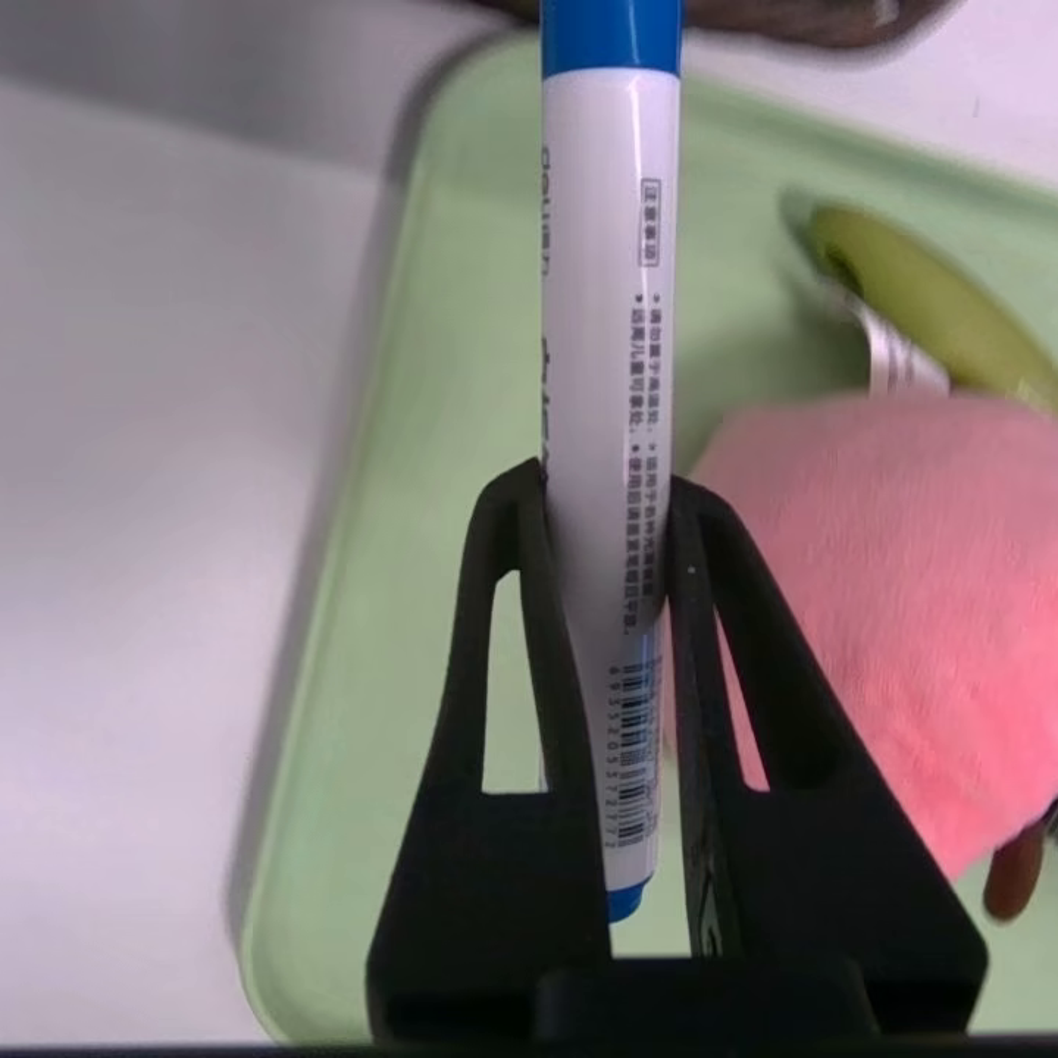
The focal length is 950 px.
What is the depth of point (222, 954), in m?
0.25
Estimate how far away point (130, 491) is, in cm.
24.0
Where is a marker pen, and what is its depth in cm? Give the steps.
Pixel: (610, 368)
Opposite edges: (542, 461), (670, 461)
Span in pixels = 670 - 542 = 128 px
Real span ≈ 1.6 cm
Distance = focal length · real span / span in pixels = 950 · 1.6 / 128 = 11.9 cm
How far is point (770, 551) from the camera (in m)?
0.20
